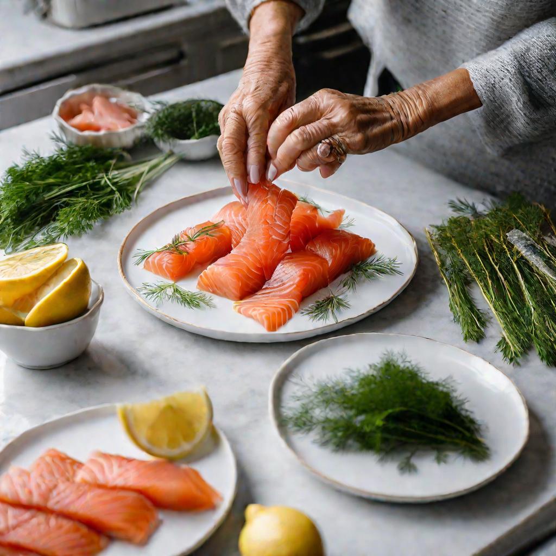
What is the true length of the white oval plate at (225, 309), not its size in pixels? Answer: Around 28.8 cm.
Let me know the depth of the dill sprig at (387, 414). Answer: Around 76.9 cm.
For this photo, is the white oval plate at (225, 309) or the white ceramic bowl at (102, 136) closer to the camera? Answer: The white oval plate.
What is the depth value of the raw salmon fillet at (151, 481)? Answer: Around 73.8 cm.
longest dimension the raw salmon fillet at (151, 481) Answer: Around 10.4 cm.
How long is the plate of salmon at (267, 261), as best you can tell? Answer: Around 28.7 cm.
